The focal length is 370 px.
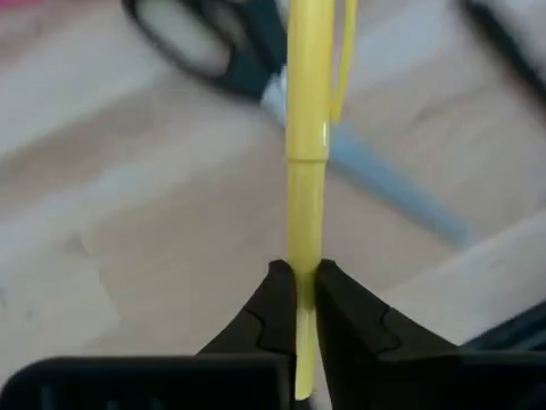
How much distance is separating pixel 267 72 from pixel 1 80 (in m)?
0.13

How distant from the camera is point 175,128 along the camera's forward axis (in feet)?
0.58

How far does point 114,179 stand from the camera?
0.18 meters

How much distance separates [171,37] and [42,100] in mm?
69

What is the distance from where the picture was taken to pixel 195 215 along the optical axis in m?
0.18

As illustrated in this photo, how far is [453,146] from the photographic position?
0.18m

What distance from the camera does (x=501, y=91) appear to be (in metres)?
0.18

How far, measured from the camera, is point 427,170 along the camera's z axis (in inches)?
7.28

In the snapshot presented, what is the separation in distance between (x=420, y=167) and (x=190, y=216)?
0.12m

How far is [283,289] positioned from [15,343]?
0.558 feet

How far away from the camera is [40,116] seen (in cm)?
17.4

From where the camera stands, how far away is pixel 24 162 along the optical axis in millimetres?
175

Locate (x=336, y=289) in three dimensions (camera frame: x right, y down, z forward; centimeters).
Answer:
(1.4, 1.9, 8.4)

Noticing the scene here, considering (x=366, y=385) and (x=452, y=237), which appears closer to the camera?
(x=366, y=385)

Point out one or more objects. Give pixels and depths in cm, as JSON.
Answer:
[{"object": "yellow pen", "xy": [309, 125], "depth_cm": 8.1}, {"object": "black-handled scissors", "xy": [239, 51], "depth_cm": 16.9}]

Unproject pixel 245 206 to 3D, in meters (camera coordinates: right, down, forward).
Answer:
(-0.014, 0.001, 0.181)
